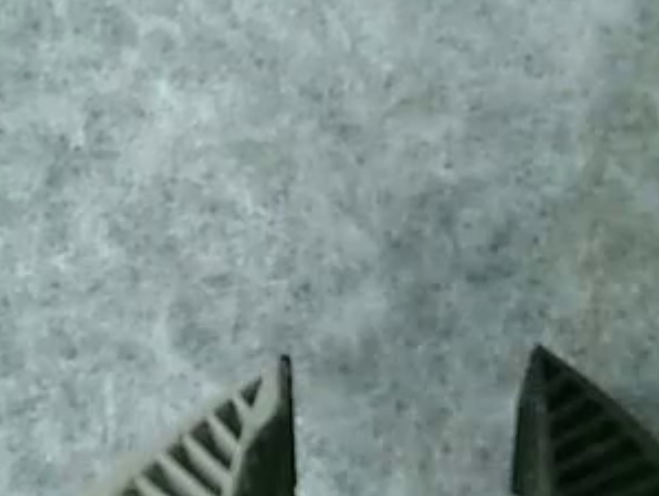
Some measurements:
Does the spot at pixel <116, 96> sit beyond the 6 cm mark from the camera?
yes

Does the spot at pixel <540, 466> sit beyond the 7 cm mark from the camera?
yes

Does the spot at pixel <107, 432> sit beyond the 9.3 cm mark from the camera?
yes

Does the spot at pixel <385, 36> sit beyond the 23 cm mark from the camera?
no

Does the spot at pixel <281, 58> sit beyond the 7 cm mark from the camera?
yes

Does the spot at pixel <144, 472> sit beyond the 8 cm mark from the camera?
yes

